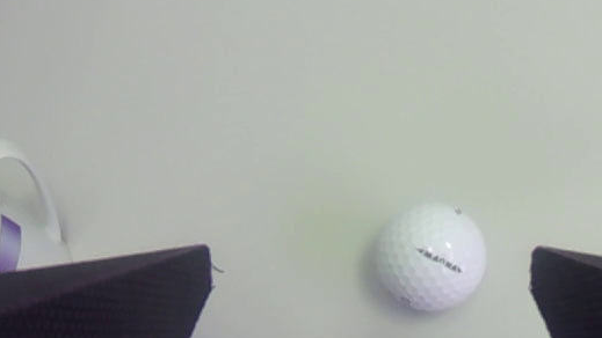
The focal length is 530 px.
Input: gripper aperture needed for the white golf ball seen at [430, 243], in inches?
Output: 1.6 in.
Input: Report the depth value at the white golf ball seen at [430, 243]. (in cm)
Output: 19.3 cm.
